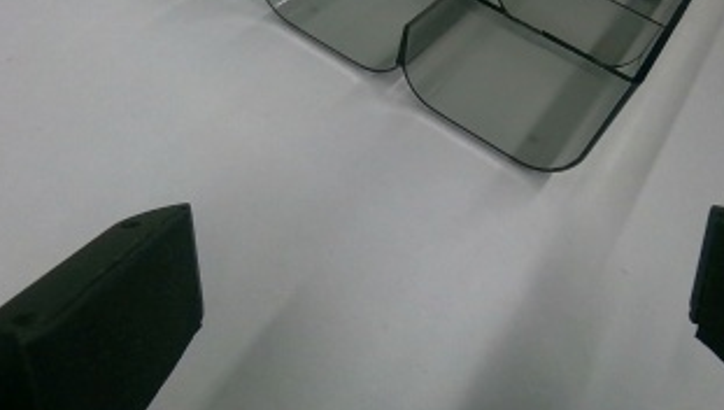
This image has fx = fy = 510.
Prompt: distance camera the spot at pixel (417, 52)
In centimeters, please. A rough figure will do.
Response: About 15 cm.

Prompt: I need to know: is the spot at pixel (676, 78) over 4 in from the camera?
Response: Yes.

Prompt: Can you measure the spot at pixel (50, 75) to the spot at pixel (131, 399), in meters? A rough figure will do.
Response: About 0.13 m.

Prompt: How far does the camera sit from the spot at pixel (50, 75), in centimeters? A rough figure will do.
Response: About 16 cm.

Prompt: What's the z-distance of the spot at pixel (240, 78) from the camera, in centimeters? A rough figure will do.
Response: About 16 cm.

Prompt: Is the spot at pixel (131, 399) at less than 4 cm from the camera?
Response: No.

